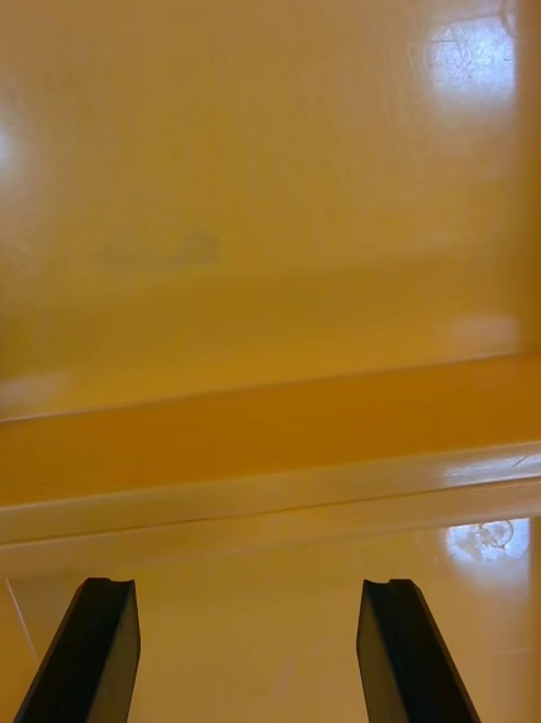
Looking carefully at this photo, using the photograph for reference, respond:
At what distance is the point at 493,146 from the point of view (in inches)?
7.74

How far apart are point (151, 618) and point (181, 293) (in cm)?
18.1

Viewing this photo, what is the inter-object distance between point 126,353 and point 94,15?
0.427 ft

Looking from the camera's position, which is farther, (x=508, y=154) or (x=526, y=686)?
(x=526, y=686)

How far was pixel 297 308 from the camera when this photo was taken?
216 millimetres

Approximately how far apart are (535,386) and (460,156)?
0.312 ft

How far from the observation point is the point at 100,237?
20.2 centimetres

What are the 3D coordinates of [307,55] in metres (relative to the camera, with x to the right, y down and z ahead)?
(0.014, -0.114, 0.183)

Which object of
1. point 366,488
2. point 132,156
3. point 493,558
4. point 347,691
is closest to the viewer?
point 366,488

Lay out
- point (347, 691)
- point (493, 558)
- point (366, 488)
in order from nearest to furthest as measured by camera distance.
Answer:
point (366, 488) → point (493, 558) → point (347, 691)

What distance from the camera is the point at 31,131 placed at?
0.617ft

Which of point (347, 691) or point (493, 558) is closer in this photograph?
point (493, 558)

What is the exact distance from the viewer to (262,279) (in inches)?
8.30

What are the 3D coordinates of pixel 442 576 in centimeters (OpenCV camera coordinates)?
(9.1, 11.3, 26.8)

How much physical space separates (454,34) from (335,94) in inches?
1.87

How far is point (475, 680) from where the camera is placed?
294 millimetres

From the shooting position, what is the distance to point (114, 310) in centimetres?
21.3

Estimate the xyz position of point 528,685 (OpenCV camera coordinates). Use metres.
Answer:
(0.150, 0.188, 0.298)

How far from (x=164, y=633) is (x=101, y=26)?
290 millimetres

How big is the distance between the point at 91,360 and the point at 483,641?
26.1cm

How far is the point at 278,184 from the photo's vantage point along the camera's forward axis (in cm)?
19.8

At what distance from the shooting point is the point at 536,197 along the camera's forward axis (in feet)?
0.67
